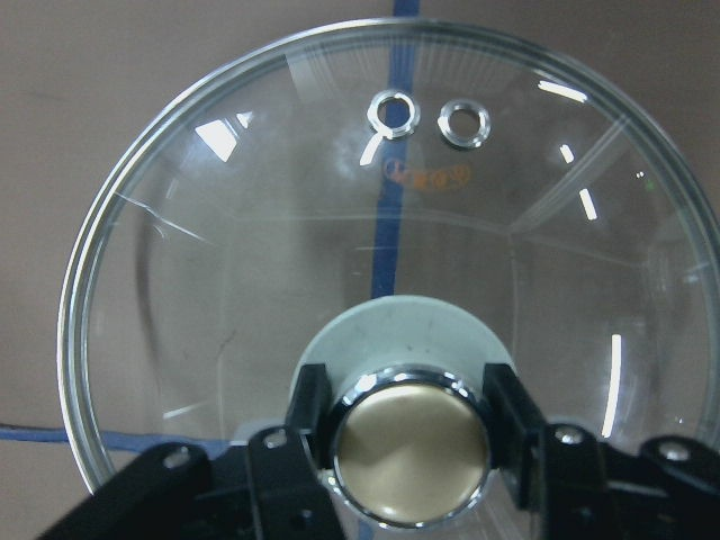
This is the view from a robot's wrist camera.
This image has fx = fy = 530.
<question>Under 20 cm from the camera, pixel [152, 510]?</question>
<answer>yes</answer>
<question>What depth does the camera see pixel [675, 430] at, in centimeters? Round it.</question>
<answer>22 cm</answer>
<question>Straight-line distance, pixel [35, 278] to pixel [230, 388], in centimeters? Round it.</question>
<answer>9 cm</answer>
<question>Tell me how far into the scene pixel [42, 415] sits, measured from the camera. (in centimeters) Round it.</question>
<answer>23 cm</answer>
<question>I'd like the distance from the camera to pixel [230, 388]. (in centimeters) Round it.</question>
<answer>22 cm</answer>
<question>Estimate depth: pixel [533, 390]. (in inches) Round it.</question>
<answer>9 in</answer>
